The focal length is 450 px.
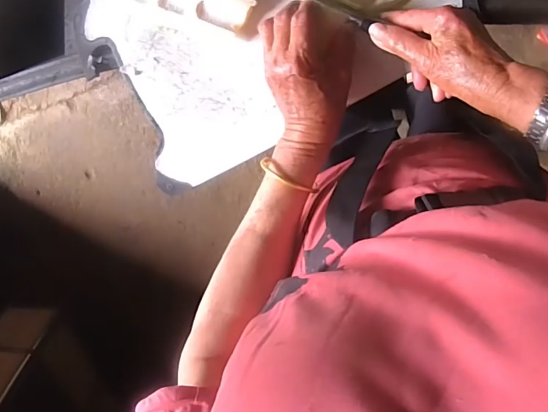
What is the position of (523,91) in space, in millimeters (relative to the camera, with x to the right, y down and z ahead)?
(175, -83, 274)

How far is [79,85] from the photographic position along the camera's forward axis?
130.5 cm

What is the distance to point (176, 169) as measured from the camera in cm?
50.6

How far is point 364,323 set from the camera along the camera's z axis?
19.6cm

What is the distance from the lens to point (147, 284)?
5.042 feet

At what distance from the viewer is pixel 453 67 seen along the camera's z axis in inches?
12.08

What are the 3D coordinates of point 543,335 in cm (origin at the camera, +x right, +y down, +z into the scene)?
(10.0, 4.9, 14.0)

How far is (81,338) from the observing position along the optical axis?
5.136 ft

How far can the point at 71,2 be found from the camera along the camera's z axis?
1.605 feet

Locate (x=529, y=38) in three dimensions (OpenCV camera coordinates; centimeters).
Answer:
(69.7, -47.7, 102.6)

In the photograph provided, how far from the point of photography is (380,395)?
6.24 inches

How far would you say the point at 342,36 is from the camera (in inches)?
15.31
